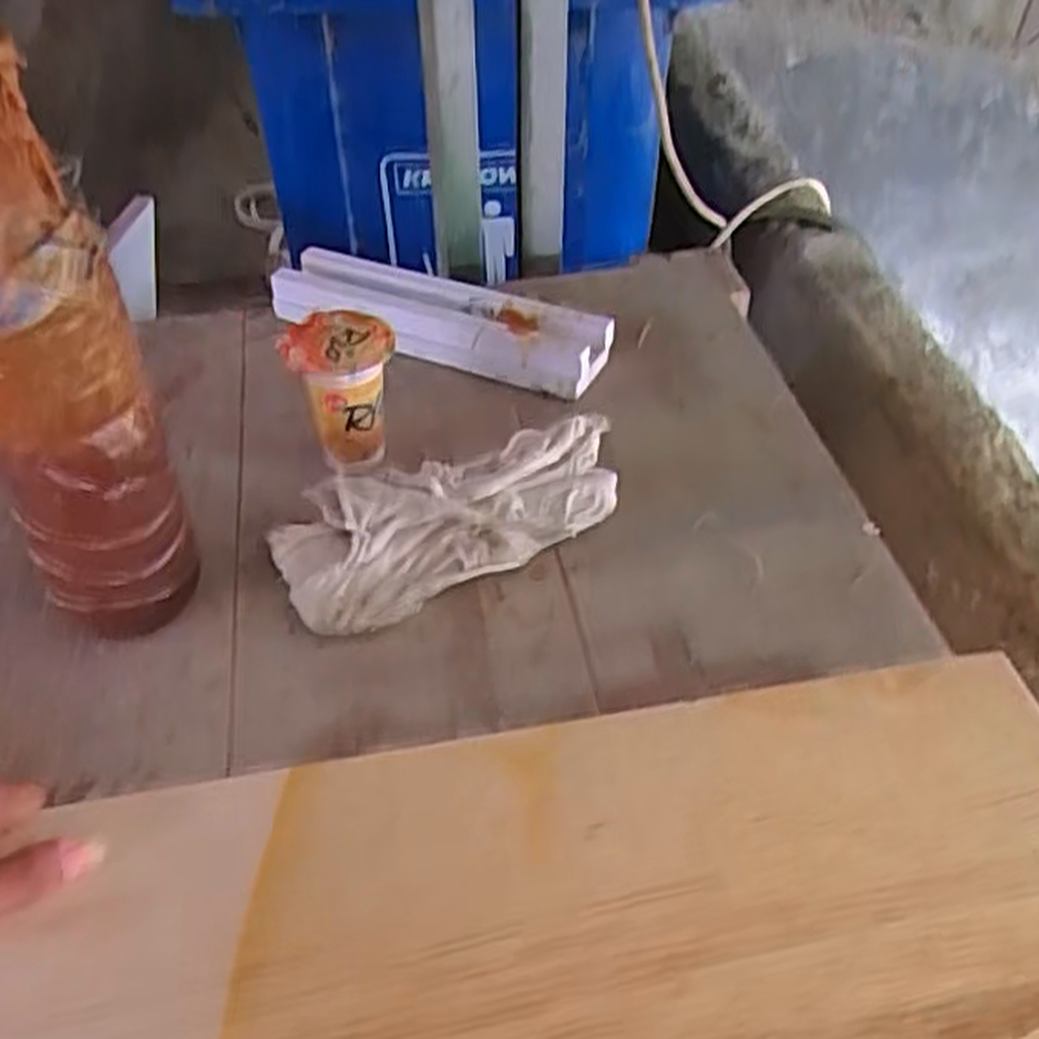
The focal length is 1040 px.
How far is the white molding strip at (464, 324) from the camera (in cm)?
80.4
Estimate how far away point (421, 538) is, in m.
0.595
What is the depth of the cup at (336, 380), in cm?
68.8
